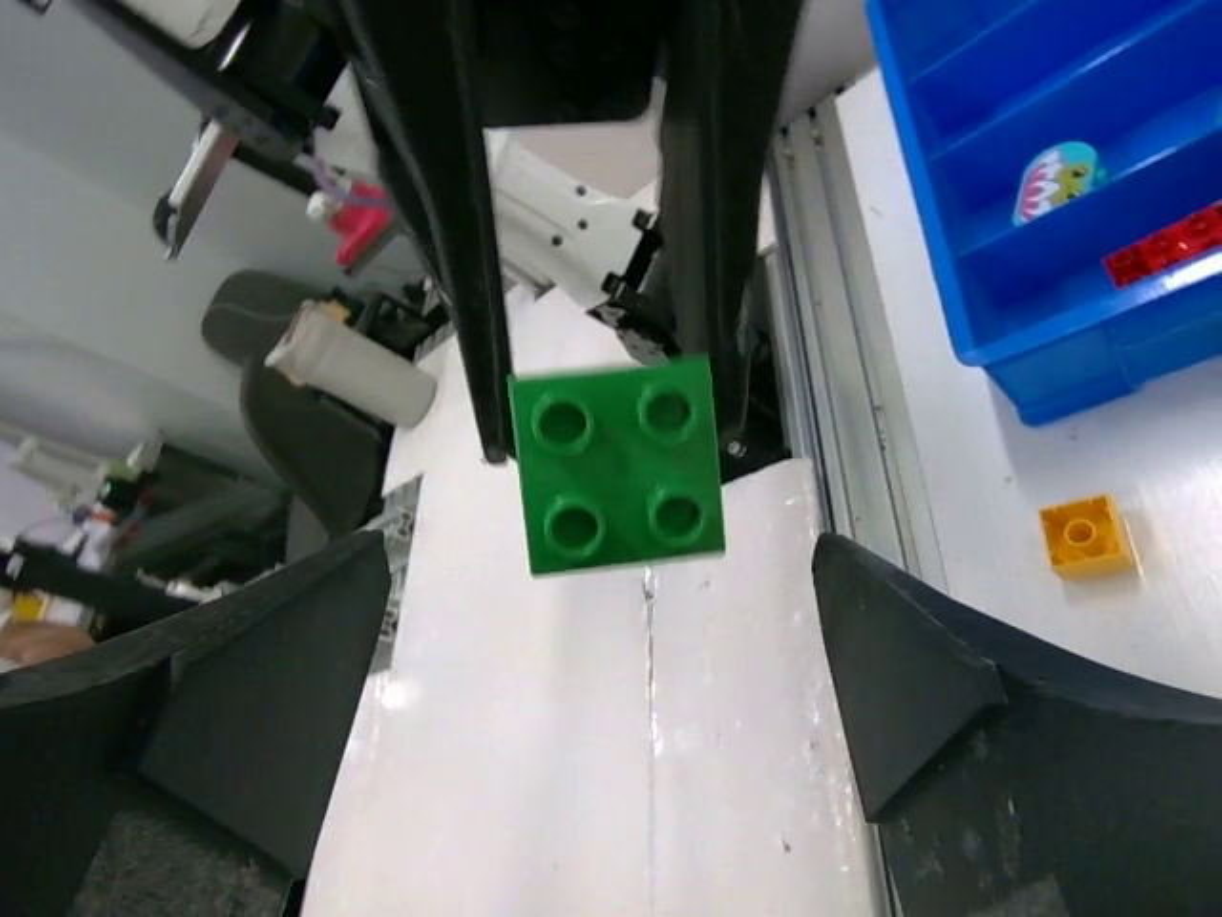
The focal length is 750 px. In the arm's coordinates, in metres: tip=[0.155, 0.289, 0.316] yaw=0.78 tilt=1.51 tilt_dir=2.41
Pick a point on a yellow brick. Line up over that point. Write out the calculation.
Yellow brick: at (1083, 530)
Spot straight below the gripper: (1061, 784)
Gap right in the image ≈ 0.046 m
Gap up in the image ≈ 0.105 m
Image right, in the arm's axes = (cos(yaw), sin(yaw)) = (cos(0.78), sin(0.78)) = (0.711, 0.703)
Image up, in the arm's axes = (-sin(yaw), cos(yaw)) = (-0.703, 0.711)
Move = gap right × image right + gap up × image up = 0.046 × (0.711, 0.703) + 0.105 × (-0.703, 0.711) = (-0.041, 0.107) m
Goal = tip + move = (0.155, 0.289) + (-0.041, 0.107) = (0.114, 0.396) m
Distance to move = √((-0.041)² + 0.107²) = 0.115 m
Lined up before moving (within 0.02 m)? 0.115 ≥ 0.02, so no
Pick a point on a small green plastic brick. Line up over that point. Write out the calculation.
Small green plastic brick: at (617, 444)
Spot straight below the gripper: (1061, 784)
Gap right in the image ≈ 0.028 m (measured in the arm's xy plane; from this camera angle, the point appears left of the landing spot)
Gap up in the image ≈ -0.001 m
Image right, in the arm's axes = (cos(yaw), sin(yaw)) = (cos(0.78), sin(0.78)) = (0.711, 0.703)
Image up, in the arm's axes = (-sin(yaw), cos(yaw)) = (-0.703, 0.711)
Move = gap right × image right + gap up × image up = 0.028 × (0.711, 0.703) + (-0.001) × (-0.703, 0.711) = (0.021, 0.019) m
Goal = tip + move = (0.155, 0.289) + (0.021, 0.019) = (0.176, 0.308) m
Distance to move = √(0.021² + 0.019²) = 0.028 m
Lined up before moving (within 0.02 m)? 0.028 ≥ 0.02, so no
